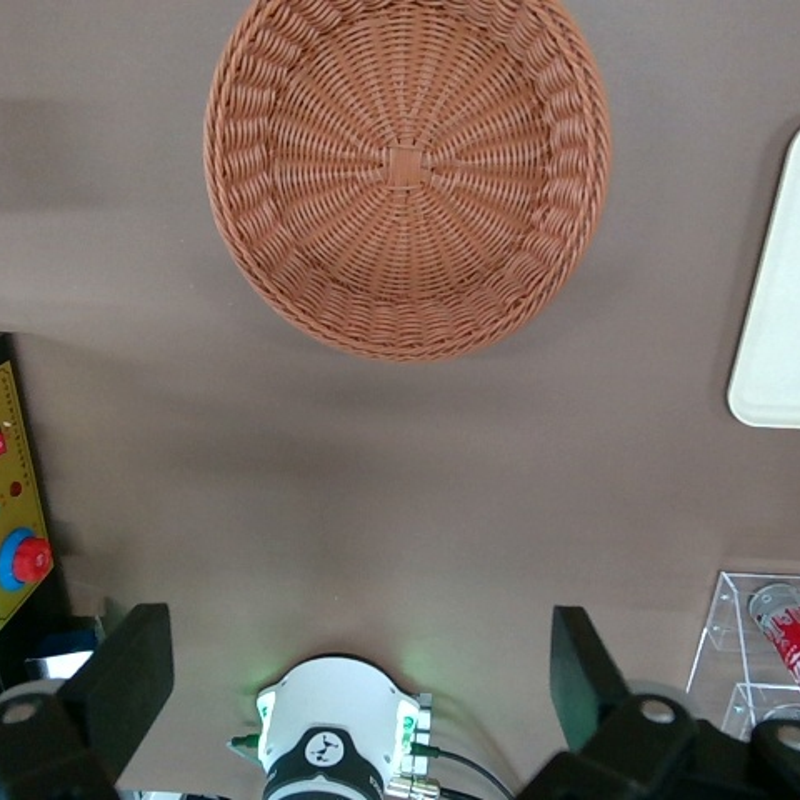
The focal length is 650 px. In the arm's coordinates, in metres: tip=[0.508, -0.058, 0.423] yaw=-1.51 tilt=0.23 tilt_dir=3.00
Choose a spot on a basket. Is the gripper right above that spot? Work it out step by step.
Basket: at (405, 167)
Spot straight below the gripper: (418, 286)
Offset right in the picture: about -0.009 m
Offset up in the picture: about 0.095 m
Picture right, in the arm's axes = (cos(yaw), sin(yaw)) = (cos(-1.51), sin(-1.51)) = (0.061, -0.998)
Picture up, in the arm's axes = (-sin(yaw), cos(yaw)) = (0.998, 0.061)
Move = offset right * picture right + offset up * picture up = -0.009 * (0.061, -0.998) + 0.095 * (0.998, 0.061) = (0.094, 0.015) m
Goal = tip + move = (0.508, -0.058) + (0.094, 0.015) = (0.602, -0.043) m
Length of the move = sqrt(0.094^2 + 0.015^2) = 0.095 m
Lined up (within 0.02 m)? 0.095 >= 0.02, so no
